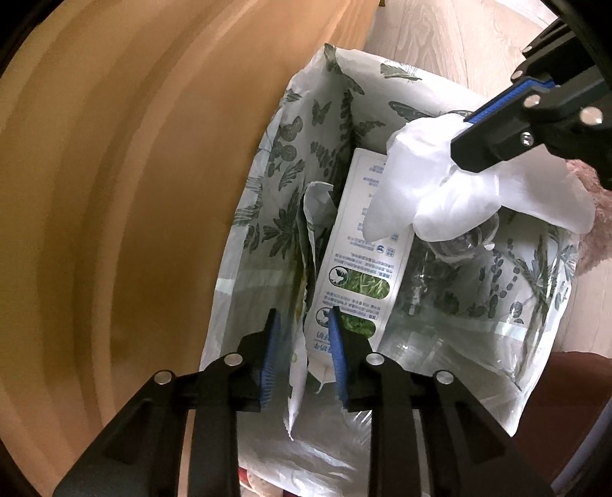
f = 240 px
What is the distance between the camera and the surface at (289, 298)? I need it in inches.
Answer:
6.8 in
Which of the two, the surface at (420, 224) or the surface at (360, 268), is further from the camera?
Answer:
The surface at (360, 268)
How far back from the lens is the surface at (257, 210)? I need it in inches.
Answer:
4.4 in
Distance of the surface at (230, 65) from the lens? I need it in inches.
Answer:
2.6 in
Does the camera see the surface at (193, 205) at a greater distance than the surface at (452, 344)?
Answer:
No
